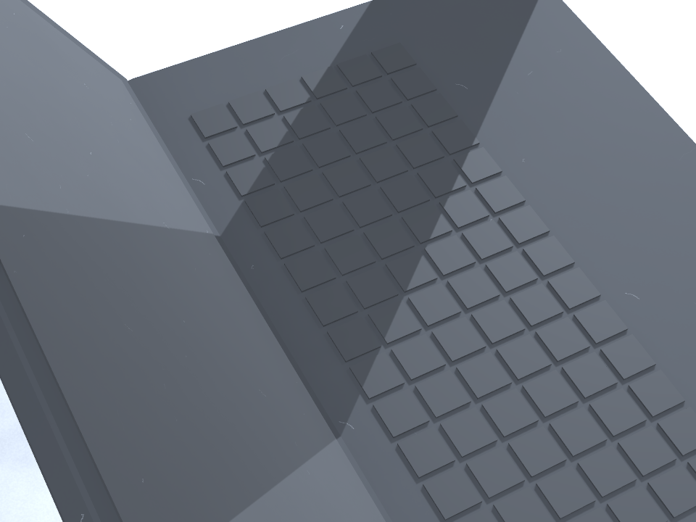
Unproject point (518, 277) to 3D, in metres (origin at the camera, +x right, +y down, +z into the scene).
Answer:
(0.072, 0.007, 0.516)

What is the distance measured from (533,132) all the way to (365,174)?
0.275 feet

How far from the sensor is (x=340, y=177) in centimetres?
54.4

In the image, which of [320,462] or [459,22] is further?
[459,22]

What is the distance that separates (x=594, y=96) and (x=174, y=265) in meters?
0.249

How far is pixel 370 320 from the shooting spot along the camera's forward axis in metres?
0.500

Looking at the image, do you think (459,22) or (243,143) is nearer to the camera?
(243,143)

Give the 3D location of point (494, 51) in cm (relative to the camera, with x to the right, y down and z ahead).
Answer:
(7.2, -10.2, 59.9)

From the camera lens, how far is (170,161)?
0.534 meters

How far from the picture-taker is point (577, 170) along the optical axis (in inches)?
21.86

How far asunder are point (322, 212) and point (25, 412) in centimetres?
27.1

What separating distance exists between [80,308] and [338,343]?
179 millimetres

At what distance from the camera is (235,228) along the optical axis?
0.524 m

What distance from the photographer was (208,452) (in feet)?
1.096

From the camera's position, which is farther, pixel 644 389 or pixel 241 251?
pixel 241 251

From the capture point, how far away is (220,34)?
2.012 feet

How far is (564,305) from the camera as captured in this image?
50.9 centimetres
